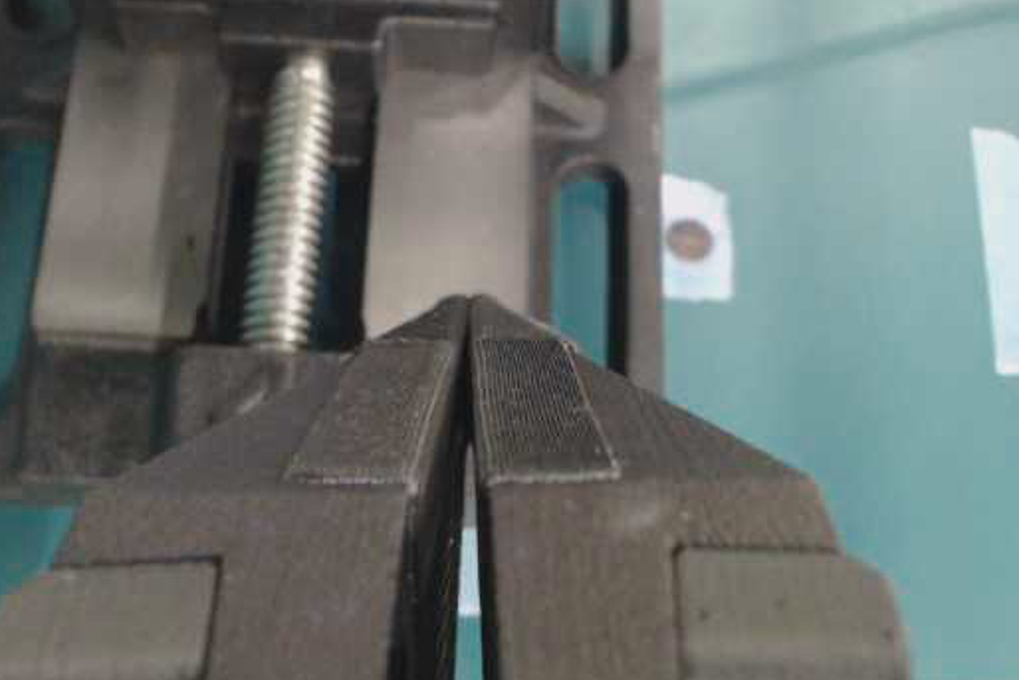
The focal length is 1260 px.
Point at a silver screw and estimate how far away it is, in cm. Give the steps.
Pixel: (288, 199)
Opposite edges: (259, 196), (324, 204)
Apparent size = sqrt((324 - 259)^2 + (204 - 196)^2) = 65 px
Actual size: about 1.2 cm
Depth = focal length * actual size / apparent size = 1260 * 1.2 / 65 = 23.3 cm
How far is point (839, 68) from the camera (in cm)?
30.7
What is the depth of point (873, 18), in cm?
31.3
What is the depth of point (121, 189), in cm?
25.3
